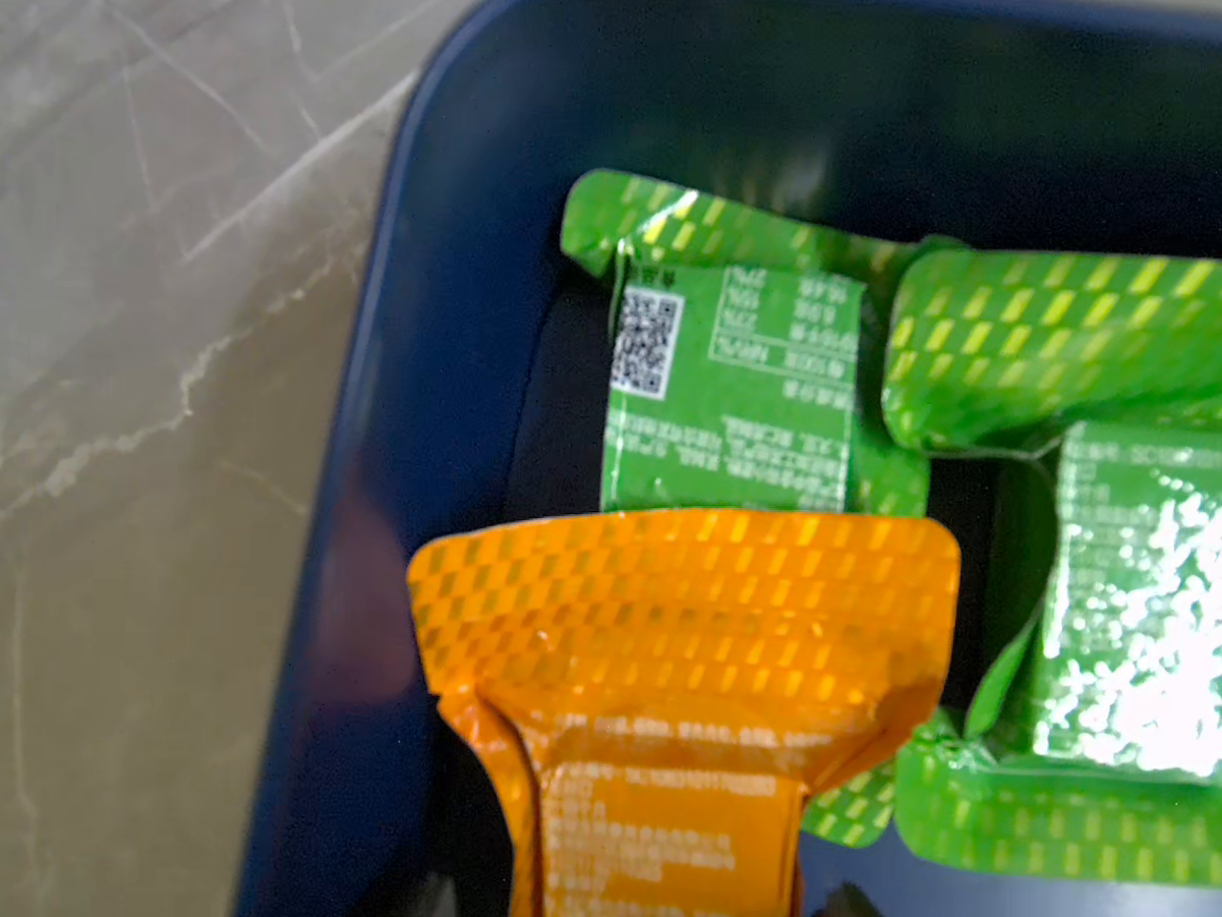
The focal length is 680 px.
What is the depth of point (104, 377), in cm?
12.7
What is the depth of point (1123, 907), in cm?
10.4
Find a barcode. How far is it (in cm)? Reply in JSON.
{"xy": [650, 308], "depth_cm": 9.4}
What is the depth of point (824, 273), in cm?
9.7
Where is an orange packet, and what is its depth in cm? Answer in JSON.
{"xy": [678, 665], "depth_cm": 8.5}
